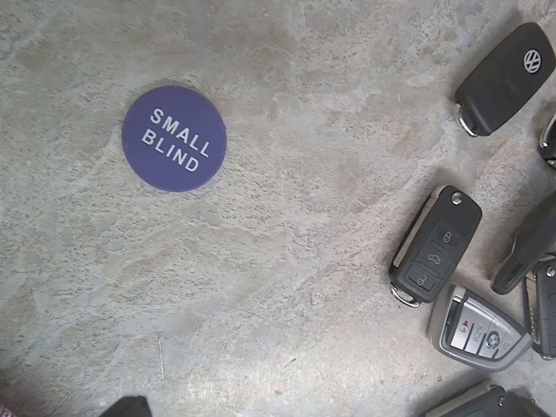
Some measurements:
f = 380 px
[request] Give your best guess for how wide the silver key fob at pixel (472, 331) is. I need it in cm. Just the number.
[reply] 3.8
